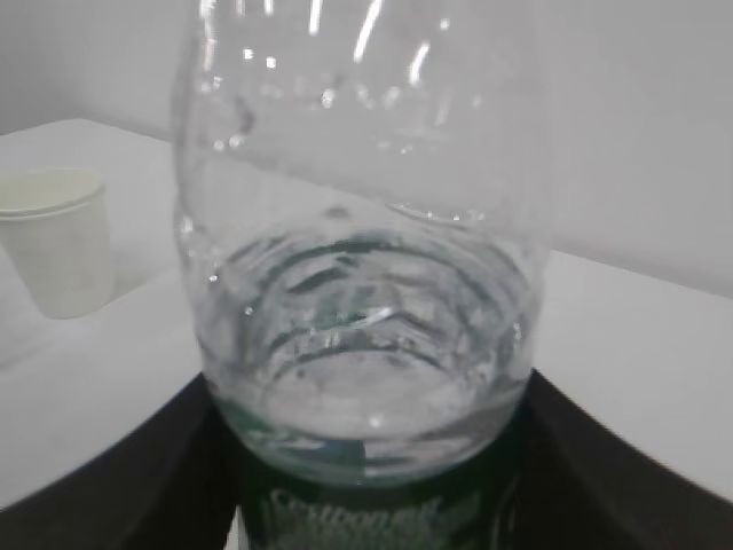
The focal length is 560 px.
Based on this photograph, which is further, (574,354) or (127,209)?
(127,209)

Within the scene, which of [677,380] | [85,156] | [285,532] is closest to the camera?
[285,532]

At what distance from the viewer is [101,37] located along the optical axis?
2.282 ft

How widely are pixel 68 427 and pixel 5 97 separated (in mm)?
811

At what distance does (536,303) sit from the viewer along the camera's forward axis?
40.3 cm

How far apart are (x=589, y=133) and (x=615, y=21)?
3.08 inches

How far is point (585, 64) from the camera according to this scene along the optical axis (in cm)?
39.3

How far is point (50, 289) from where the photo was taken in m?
0.381

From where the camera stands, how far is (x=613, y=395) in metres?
0.329

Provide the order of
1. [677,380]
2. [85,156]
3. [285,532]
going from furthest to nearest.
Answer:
1. [85,156]
2. [677,380]
3. [285,532]

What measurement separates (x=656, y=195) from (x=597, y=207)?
0.044 m

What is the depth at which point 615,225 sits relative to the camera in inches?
17.24

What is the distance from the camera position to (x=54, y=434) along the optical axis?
309 mm

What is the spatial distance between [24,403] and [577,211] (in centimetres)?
40.5

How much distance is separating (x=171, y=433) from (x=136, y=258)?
1.370 feet

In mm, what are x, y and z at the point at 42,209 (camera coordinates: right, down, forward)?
(-199, -28, 347)

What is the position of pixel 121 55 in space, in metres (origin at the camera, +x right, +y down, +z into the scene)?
(-0.300, -0.241, 0.688)

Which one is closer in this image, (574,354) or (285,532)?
(285,532)

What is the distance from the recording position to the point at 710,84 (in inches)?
13.90

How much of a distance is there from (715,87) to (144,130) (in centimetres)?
63.6

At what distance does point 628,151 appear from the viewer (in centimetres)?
40.4

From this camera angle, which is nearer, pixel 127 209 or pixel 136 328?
pixel 136 328

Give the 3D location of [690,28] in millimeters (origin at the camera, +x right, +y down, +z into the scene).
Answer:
(196, -138, 345)
